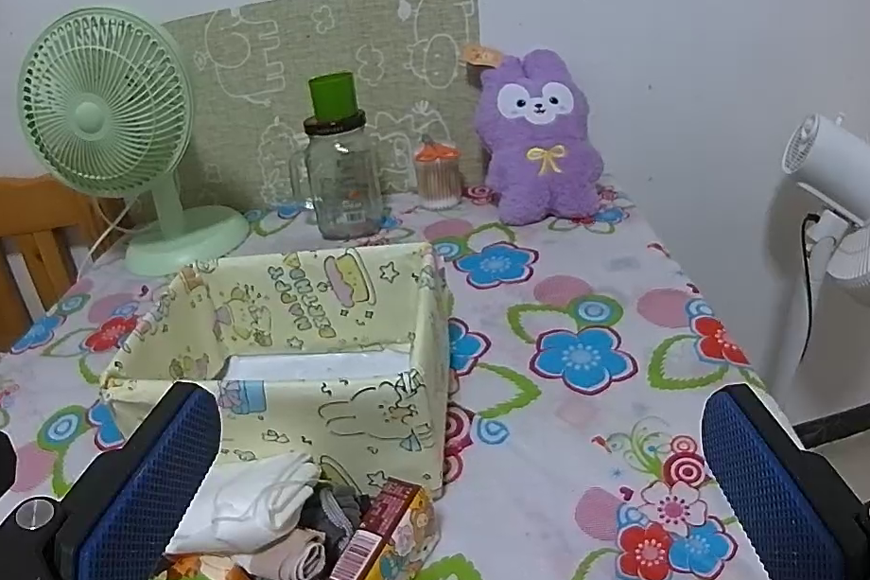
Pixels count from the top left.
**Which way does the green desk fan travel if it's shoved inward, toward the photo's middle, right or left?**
right

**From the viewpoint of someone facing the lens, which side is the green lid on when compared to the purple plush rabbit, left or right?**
right

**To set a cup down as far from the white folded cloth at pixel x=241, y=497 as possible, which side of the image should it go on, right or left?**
right

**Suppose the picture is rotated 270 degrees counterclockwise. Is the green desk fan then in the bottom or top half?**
top

